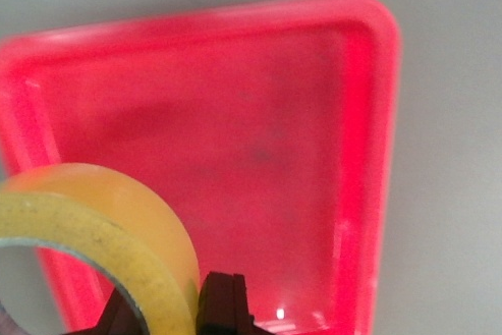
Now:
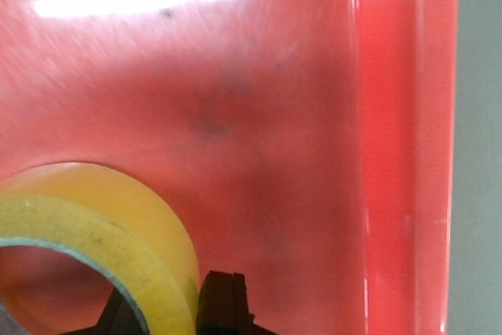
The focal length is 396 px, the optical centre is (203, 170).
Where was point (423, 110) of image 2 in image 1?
[374, 155]
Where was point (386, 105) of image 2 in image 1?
[357, 147]
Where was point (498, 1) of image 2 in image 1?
[423, 91]
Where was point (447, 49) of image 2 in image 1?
[388, 127]
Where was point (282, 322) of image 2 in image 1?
[289, 258]
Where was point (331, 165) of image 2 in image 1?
[325, 174]
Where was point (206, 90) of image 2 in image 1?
[260, 133]
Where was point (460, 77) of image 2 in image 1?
[400, 129]
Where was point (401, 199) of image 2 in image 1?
[361, 196]
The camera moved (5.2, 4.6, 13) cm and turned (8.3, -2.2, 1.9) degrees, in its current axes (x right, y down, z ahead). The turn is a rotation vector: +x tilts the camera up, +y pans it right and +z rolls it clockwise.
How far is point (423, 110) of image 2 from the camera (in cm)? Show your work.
In image 1: (374, 155)
Lens distortion: small
With the camera's turn undone = (374, 155) rotated by (-8.3, 2.2, -1.9) degrees = (393, 207)
Parallax in y = 207 − 110 = 97 px
Pixels from centre = 207 − 170 = 37 px
Depth = (focal length × move down − pixels from centre × move ahead) ÷ parallax = (396 × 4.6 − 37 × 13) ÷ 97 = (1821.6 − 481) ÷ 97 = 1340.6 ÷ 97 = 13.8 cm
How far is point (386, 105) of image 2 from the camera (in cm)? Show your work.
In image 1: (357, 147)
Lens distortion: small
With the camera's turn undone = (357, 147) rotated by (-8.3, 2.2, -1.9) degrees = (375, 199)
Parallax in y = 199 − 105 = 94 px
Pixels from centre = 199 − 170 = 29 px
Depth = (focal length × move down − pixels from centre × move ahead) ÷ parallax = (396 × 4.6 − 29 × 13) ÷ 94 = (1821.6 − 377) ÷ 94 = 1444.6 ÷ 94 = 15.4 cm
